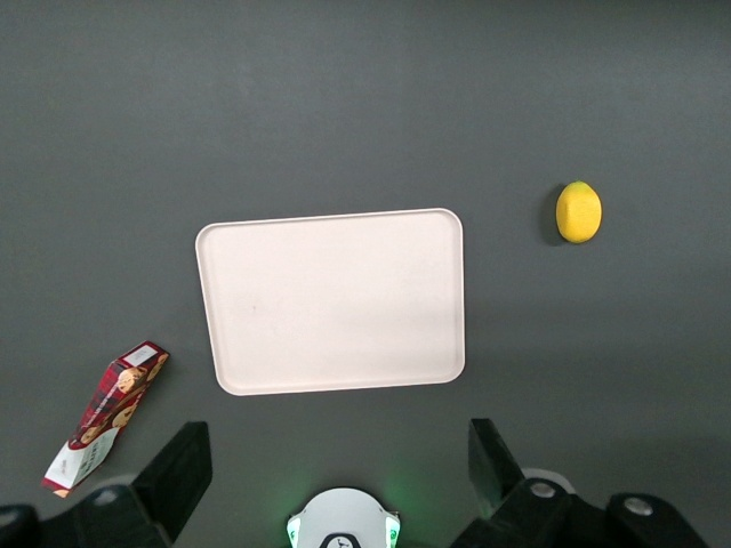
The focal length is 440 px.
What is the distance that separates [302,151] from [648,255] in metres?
0.508

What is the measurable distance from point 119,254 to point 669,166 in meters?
0.776

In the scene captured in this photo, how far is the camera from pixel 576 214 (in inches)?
22.77

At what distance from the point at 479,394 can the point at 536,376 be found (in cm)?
9.0

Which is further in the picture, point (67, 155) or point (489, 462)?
point (67, 155)

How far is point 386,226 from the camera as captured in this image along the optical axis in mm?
618

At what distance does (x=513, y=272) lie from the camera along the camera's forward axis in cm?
63.5

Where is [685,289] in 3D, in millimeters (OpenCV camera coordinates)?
(461, 14, 639)

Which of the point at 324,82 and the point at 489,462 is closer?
the point at 489,462

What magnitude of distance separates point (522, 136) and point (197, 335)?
54.0cm

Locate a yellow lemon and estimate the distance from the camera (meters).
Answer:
[579, 212], 0.576 meters

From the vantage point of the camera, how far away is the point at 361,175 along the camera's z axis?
605mm

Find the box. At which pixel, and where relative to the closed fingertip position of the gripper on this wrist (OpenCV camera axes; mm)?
[109, 417], offset (-346, 137, 443)

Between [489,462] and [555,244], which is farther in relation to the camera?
[555,244]

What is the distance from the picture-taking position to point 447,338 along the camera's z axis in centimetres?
65.3

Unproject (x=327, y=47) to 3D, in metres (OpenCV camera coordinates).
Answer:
(-0.054, -0.301, 0.570)

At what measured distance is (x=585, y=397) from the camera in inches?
26.63

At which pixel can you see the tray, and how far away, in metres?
[332,299], 0.641 metres

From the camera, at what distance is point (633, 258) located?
2.062 ft

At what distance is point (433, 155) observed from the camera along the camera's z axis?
599mm
